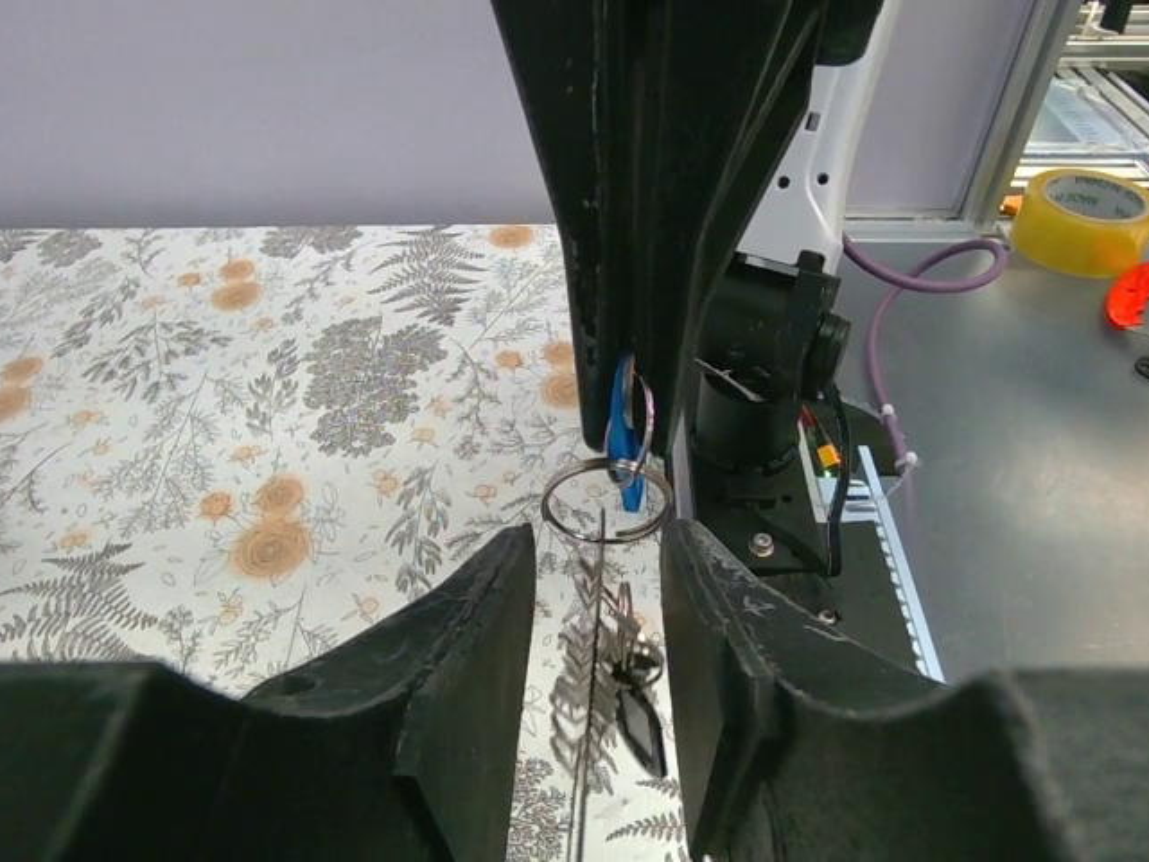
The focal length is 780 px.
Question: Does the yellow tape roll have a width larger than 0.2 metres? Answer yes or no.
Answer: no

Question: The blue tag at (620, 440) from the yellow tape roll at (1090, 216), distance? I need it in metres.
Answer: 0.689

